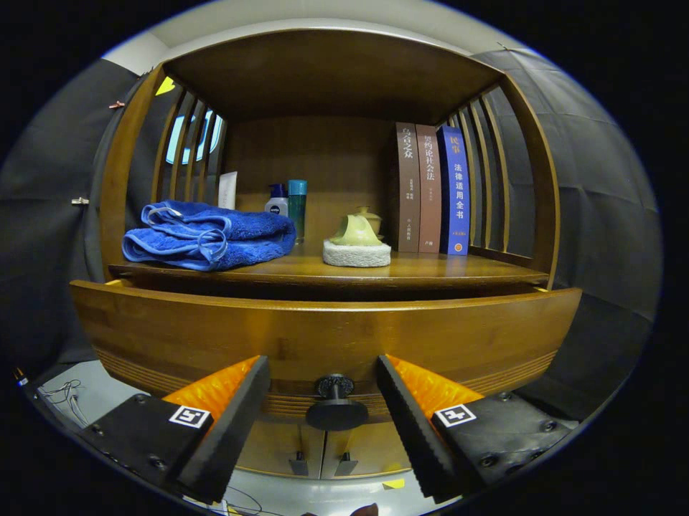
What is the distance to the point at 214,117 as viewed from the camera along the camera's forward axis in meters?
0.39

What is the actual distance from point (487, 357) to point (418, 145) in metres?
0.37

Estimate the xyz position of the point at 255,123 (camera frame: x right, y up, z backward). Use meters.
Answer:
(-0.219, 0.406, -0.485)

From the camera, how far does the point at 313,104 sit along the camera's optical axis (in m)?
0.42

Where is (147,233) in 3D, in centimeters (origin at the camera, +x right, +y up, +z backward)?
(-22.3, 3.5, -19.8)

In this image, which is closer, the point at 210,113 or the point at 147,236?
the point at 147,236

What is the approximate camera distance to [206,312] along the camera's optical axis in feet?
0.44

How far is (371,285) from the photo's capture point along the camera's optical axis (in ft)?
0.63

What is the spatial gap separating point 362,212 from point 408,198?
114 millimetres

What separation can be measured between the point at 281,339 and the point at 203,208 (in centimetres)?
27.6

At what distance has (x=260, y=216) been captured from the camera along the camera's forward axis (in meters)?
0.28

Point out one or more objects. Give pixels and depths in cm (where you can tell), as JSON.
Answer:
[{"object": "drawer", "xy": [327, 331], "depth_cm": 14.1}, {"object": "black knob", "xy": [335, 403]}, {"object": "folded blue towel", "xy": [211, 243], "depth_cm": 19.9}, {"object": "countertop", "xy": [420, 271]}, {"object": "white tube", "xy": [228, 190], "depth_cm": 45.2}, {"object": "white pump bottle", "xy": [276, 199], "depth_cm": 47.4}]

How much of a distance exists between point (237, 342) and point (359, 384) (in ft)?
0.30

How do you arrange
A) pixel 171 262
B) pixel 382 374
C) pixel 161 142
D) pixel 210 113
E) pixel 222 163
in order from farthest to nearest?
1. pixel 222 163
2. pixel 210 113
3. pixel 161 142
4. pixel 171 262
5. pixel 382 374

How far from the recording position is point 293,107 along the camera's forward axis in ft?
1.43

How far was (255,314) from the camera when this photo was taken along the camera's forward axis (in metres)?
0.14

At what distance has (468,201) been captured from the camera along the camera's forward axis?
35.4 cm

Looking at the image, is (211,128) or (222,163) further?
(222,163)
